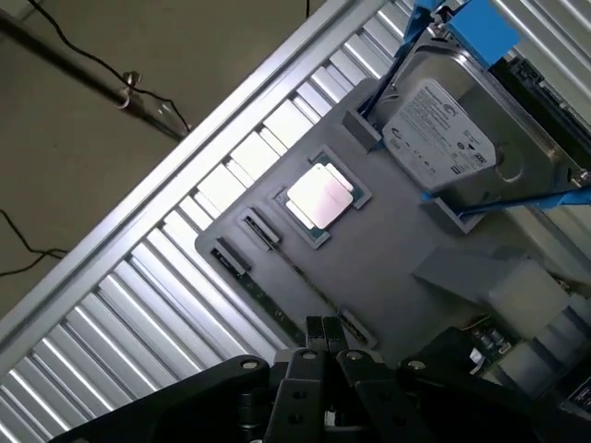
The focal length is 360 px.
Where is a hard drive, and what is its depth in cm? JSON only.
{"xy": [450, 140], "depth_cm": 20.7}
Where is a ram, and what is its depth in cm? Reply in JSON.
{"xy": [282, 285], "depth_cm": 30.1}
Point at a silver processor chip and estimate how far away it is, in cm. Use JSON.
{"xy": [320, 196], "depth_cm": 28.7}
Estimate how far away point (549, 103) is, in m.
0.152
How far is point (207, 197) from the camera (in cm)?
31.2
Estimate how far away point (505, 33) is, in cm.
14.7
